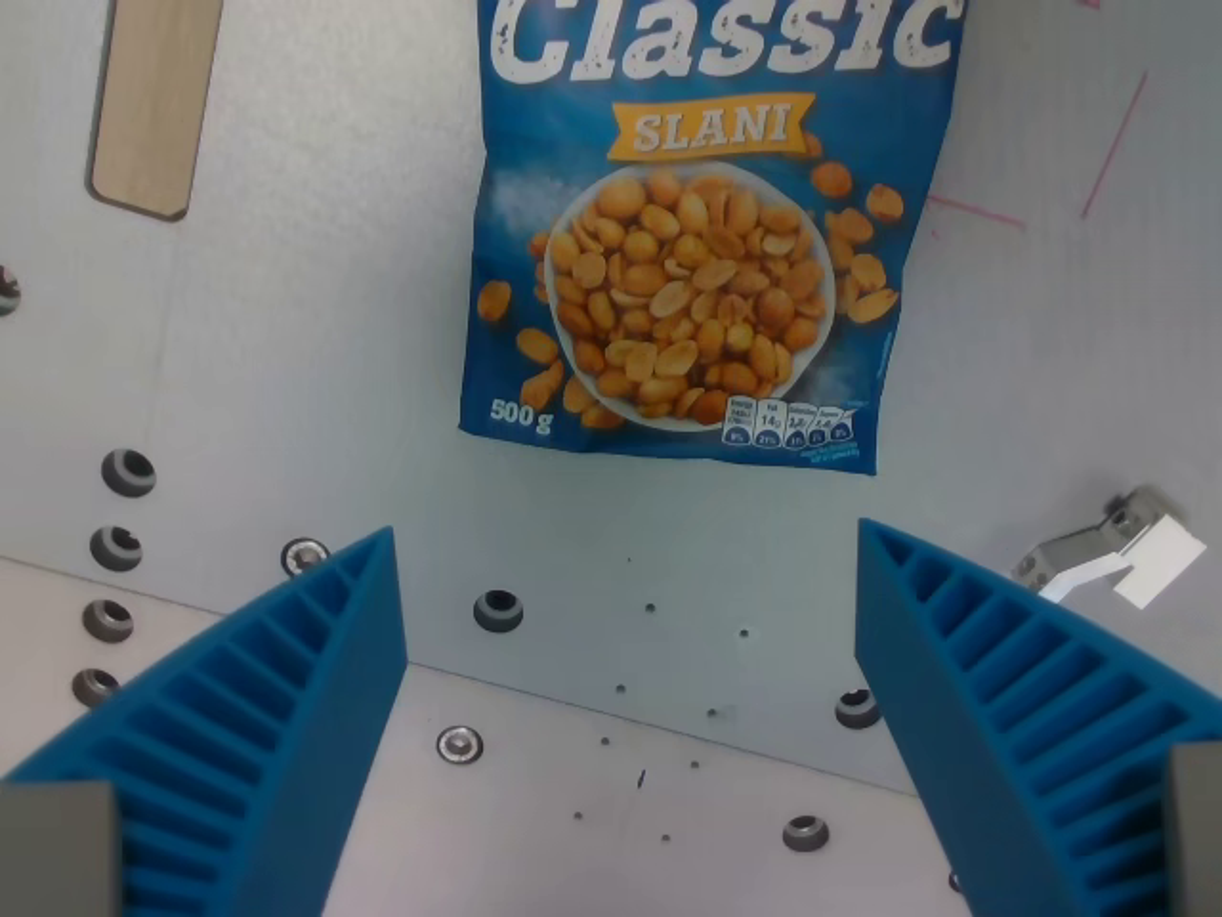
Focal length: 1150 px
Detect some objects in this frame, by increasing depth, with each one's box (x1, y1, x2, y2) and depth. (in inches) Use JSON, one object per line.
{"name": "blue peanut bag", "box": [460, 0, 966, 474], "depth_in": 13.0}
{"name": "brown wooden board", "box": [90, 0, 223, 220], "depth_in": 13.3}
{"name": "silver metal bracket", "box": [1012, 487, 1205, 608], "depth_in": 15.2}

